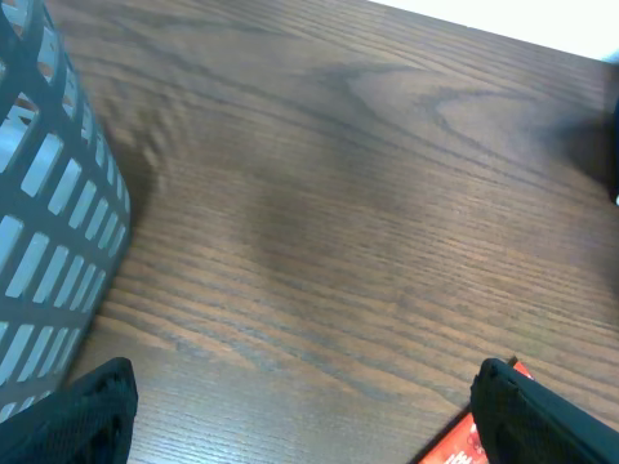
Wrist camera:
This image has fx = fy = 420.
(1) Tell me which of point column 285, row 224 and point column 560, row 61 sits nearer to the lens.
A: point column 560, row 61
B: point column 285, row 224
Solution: B
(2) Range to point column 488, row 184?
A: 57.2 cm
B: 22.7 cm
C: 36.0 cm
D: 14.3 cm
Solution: C
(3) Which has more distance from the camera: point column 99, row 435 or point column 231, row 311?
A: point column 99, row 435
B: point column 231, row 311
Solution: B
